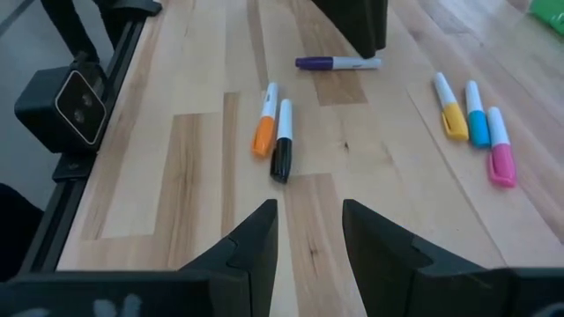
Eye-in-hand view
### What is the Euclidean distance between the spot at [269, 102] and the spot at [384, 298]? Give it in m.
Around 0.201 metres.

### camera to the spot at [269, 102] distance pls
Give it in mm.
Looks like 250 millimetres.

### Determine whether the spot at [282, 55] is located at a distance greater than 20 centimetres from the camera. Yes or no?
Yes

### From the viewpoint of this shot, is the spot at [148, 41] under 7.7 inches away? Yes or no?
No

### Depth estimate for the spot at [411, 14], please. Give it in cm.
Around 37.7 centimetres.

